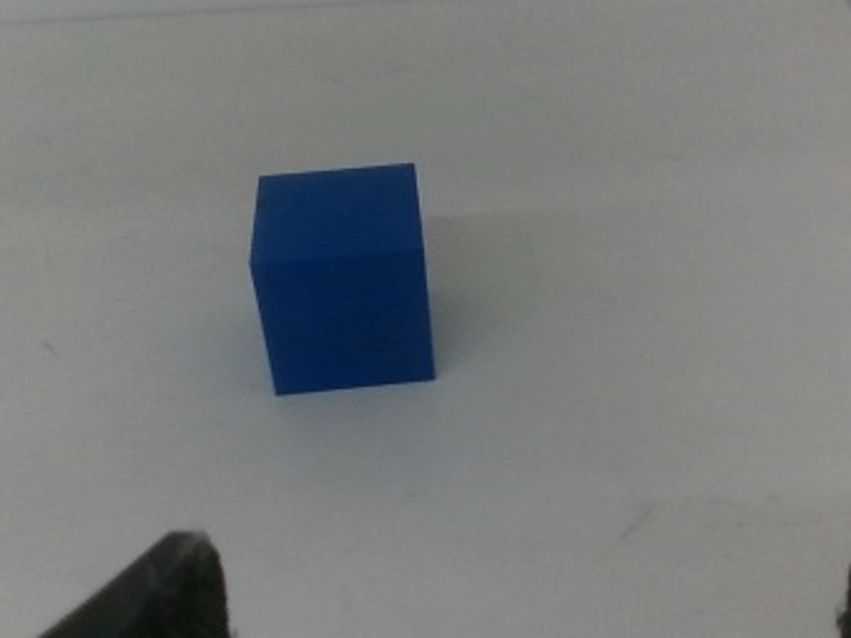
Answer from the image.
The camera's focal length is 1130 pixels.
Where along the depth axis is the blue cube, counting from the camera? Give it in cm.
32.6 cm.
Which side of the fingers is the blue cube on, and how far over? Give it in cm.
Left: 4.7 cm.
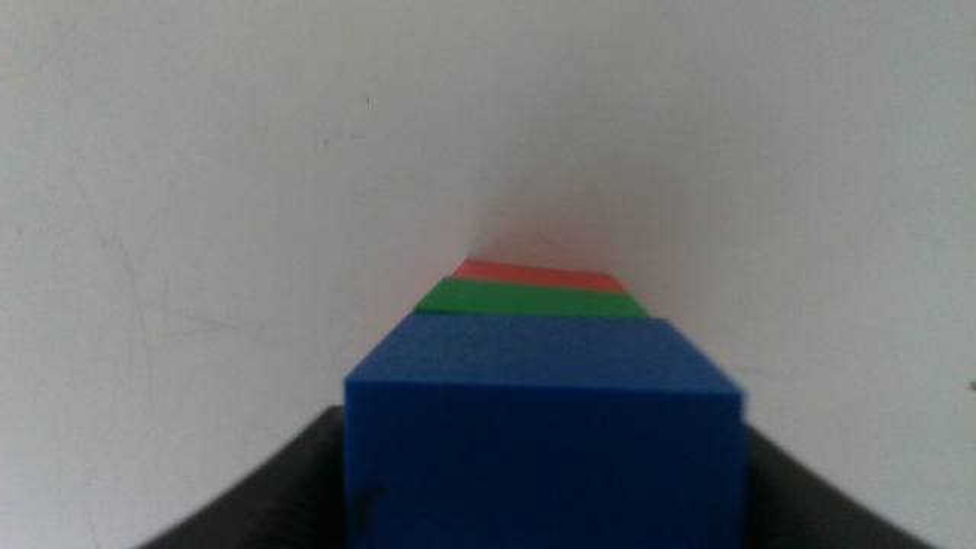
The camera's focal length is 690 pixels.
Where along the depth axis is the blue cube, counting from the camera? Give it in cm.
9.3 cm.
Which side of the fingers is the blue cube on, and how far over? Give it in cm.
Right: 0.2 cm.
